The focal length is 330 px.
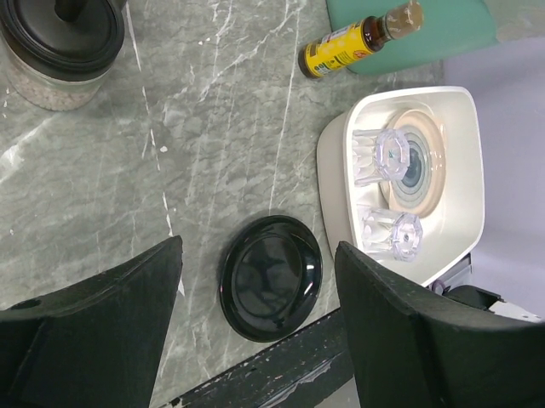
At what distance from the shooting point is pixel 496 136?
64.5cm

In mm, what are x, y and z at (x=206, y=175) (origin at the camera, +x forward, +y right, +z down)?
(357, -69, -33)

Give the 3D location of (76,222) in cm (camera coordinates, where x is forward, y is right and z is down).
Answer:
(28.5, -16.8, 1.4)

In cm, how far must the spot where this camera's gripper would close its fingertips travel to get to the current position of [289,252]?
27.0

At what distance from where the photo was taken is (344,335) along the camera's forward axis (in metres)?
0.495

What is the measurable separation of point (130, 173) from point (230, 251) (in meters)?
0.128

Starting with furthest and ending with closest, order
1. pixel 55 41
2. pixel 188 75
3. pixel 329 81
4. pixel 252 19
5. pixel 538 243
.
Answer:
pixel 538 243 > pixel 329 81 > pixel 252 19 > pixel 188 75 > pixel 55 41

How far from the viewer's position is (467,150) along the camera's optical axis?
0.591 m

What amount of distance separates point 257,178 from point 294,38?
0.623ft

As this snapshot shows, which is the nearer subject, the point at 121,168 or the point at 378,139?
the point at 121,168

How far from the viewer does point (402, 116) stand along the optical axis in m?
0.527

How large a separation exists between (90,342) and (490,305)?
0.520m

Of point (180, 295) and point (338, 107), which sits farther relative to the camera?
point (338, 107)

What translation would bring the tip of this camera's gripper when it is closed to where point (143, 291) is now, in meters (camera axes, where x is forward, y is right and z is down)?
(-0.044, -0.035, 0.010)

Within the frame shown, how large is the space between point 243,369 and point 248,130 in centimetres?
28.1

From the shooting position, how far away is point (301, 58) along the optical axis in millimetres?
427

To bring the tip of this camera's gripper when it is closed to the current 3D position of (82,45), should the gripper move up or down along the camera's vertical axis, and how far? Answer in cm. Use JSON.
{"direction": "up", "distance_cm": 11.4}

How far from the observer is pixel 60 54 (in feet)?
0.631

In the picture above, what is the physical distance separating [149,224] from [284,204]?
16.9cm

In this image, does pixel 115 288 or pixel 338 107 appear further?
pixel 338 107

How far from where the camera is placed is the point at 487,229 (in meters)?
0.696

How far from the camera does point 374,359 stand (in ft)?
0.301

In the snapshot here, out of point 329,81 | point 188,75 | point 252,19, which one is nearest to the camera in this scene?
point 188,75

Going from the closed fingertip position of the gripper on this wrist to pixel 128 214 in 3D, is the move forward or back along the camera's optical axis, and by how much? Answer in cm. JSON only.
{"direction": "forward", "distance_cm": 16.1}

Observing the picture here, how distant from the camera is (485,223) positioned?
69.6 centimetres

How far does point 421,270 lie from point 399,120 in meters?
0.238

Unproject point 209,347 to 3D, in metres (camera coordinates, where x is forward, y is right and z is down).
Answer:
(0.365, -0.068, 0.156)
